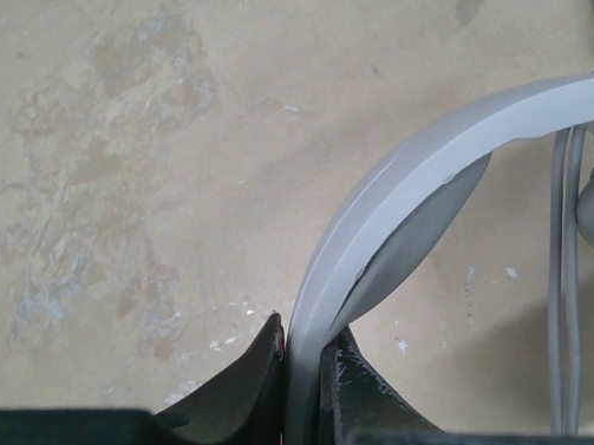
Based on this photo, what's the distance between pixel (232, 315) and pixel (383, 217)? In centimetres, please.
about 21.5cm
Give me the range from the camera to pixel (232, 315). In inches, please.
about 12.0in
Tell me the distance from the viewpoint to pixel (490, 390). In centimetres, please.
about 26.1cm
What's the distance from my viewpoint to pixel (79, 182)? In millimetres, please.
about 341mm
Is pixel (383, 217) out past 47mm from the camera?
yes
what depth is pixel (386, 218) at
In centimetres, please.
about 10.6cm
